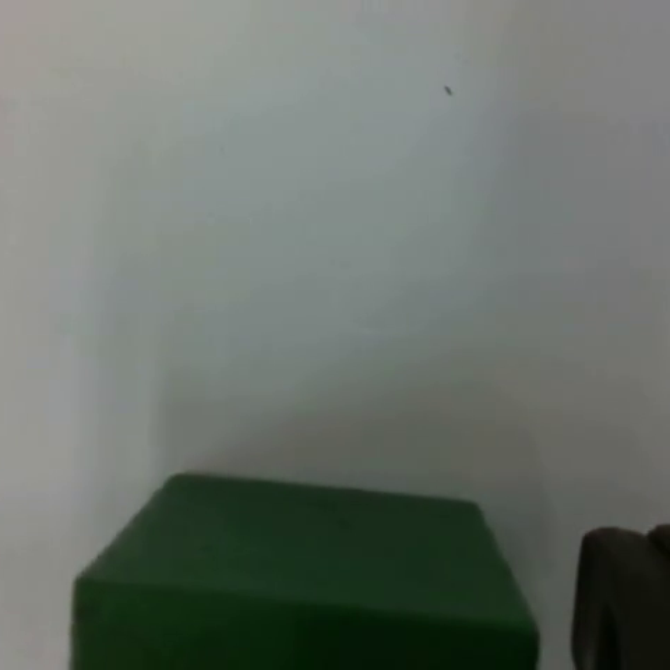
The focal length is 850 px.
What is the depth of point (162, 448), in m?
0.146
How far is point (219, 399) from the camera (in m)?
0.145
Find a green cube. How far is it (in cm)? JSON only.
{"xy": [302, 577], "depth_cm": 10.1}
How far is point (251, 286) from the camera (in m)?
0.143
